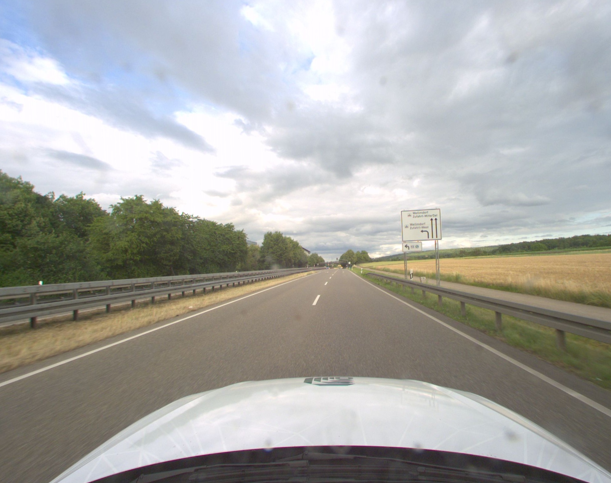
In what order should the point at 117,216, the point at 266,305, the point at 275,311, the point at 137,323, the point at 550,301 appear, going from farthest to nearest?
1. the point at 117,216
2. the point at 550,301
3. the point at 266,305
4. the point at 275,311
5. the point at 137,323

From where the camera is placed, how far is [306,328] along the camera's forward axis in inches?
282

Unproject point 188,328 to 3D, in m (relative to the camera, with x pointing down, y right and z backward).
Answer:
(2.13, -2.84, -7.45)

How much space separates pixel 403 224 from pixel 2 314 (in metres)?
18.1

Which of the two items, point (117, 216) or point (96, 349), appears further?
point (117, 216)

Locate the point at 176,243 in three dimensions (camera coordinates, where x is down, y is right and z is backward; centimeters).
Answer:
(36, -1452, -3527)

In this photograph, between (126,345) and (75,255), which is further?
(75,255)

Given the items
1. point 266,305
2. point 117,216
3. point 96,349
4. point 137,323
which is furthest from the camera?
point 117,216

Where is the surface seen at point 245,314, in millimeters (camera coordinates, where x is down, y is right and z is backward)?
(2269, -1855, -9380)

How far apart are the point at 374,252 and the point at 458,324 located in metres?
12.6

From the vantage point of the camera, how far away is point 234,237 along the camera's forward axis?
5377cm

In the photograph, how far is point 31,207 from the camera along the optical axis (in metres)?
33.2

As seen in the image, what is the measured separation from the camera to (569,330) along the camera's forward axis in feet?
14.6

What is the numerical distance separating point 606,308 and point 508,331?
11502 mm

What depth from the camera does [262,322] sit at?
8.12 metres

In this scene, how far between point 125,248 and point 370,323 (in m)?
30.3

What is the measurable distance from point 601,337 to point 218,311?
9.46 m

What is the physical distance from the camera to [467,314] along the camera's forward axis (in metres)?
8.54

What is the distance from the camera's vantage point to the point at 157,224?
3288 centimetres

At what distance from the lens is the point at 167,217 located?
33.7 m

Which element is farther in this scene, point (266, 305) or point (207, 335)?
point (266, 305)

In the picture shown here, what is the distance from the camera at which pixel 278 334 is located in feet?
21.6

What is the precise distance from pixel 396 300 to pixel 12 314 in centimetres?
1178
